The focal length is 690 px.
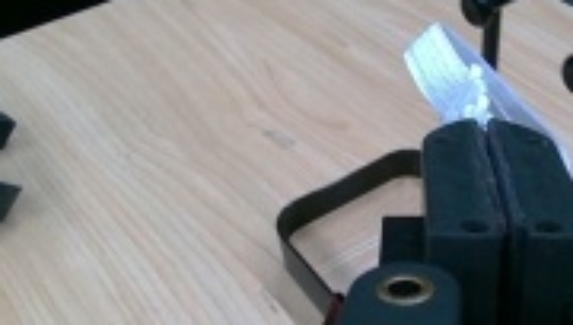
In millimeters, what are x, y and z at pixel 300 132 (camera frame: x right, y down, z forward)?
(11, -20, 455)

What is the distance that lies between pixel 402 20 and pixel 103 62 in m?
0.225

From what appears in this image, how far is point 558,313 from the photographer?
0.252 ft

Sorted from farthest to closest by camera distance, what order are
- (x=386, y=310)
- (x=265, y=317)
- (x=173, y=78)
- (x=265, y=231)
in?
(x=173, y=78), (x=265, y=231), (x=265, y=317), (x=386, y=310)

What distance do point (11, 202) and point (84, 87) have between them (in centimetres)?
12.3

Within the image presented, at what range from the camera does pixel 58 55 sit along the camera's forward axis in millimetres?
550

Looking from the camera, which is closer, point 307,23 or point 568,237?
point 568,237

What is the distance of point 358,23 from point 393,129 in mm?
131

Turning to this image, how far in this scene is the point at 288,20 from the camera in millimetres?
555

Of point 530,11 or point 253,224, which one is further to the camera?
point 530,11

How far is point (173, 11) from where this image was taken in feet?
1.905

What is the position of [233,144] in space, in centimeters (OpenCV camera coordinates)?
(-3.1, -1.1, 45.4)

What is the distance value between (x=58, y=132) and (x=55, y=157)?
2.4 centimetres

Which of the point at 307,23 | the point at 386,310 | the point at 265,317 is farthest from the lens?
the point at 307,23

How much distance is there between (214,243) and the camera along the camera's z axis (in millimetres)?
396

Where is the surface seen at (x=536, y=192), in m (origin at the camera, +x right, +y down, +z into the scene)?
(0.032, 0.004, 0.085)

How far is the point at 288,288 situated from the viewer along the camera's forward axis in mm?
367

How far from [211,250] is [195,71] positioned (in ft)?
0.556

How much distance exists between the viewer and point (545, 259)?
0.248 feet

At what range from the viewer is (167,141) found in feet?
1.520

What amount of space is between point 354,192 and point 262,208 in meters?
0.056

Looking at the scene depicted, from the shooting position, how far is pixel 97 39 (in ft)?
1.835

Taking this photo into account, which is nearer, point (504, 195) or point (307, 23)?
point (504, 195)
